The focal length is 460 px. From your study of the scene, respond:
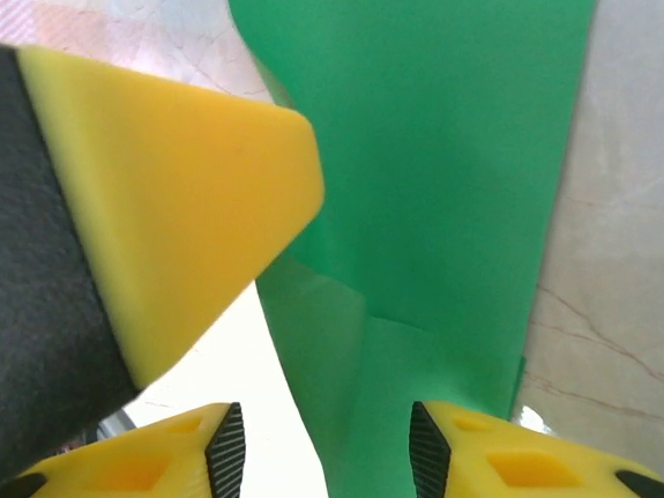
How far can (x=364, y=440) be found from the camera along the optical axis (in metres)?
0.13

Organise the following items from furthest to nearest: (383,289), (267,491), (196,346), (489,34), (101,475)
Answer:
(196,346) > (267,491) > (383,289) > (489,34) > (101,475)

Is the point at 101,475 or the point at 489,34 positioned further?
the point at 489,34

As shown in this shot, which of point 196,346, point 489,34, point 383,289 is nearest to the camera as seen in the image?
point 489,34

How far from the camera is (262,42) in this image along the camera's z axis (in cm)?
14.2

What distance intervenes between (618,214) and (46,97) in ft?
0.28

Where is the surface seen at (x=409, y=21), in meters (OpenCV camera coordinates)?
(0.017, -0.052, 0.103)

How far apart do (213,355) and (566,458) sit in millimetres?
159

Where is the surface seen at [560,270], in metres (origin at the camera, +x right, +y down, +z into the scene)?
(0.044, 0.004, 0.089)

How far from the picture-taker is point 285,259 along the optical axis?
14.7 cm

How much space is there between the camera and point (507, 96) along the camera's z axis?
0.297 feet

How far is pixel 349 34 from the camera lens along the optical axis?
0.382 ft

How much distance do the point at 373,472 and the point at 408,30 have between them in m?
0.12

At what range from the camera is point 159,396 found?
0.829ft

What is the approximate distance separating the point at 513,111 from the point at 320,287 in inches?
2.80

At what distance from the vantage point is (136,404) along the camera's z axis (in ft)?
0.93

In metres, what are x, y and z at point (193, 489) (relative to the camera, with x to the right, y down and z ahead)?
(-0.019, 0.033, 0.062)

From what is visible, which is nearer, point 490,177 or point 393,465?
point 490,177

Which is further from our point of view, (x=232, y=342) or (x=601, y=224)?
(x=232, y=342)

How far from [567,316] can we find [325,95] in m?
0.08

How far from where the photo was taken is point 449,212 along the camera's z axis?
0.335 ft

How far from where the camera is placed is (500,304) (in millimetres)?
98

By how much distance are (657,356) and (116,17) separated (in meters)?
0.26
